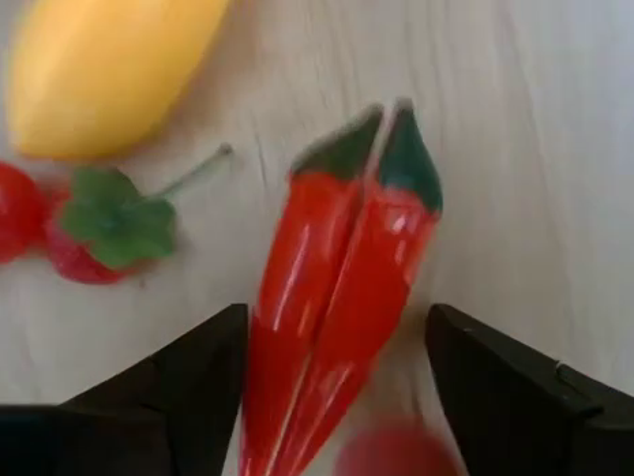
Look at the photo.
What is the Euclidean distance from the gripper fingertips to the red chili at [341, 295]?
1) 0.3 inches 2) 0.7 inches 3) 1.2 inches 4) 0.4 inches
3)

